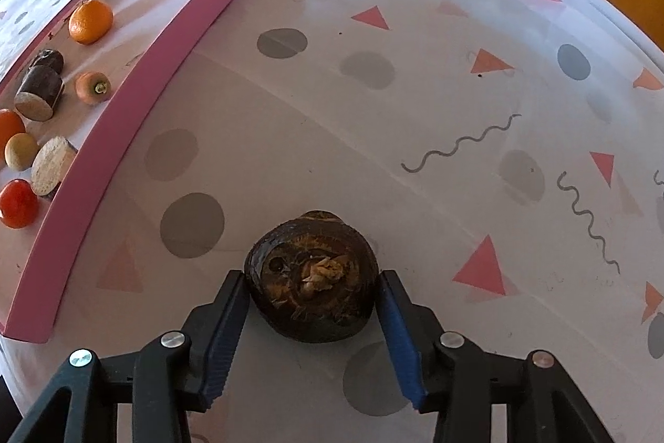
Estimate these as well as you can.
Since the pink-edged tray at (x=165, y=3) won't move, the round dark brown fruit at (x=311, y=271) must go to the left in the image to meet it.
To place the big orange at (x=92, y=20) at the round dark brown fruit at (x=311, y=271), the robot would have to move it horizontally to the right in the image.
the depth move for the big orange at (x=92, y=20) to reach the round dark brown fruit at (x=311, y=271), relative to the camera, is closer
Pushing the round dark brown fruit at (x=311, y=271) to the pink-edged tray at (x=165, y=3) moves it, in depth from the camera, farther
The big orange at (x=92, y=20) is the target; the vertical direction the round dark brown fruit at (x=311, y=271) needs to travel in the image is up.
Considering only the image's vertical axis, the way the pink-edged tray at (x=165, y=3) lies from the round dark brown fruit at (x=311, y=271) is up.
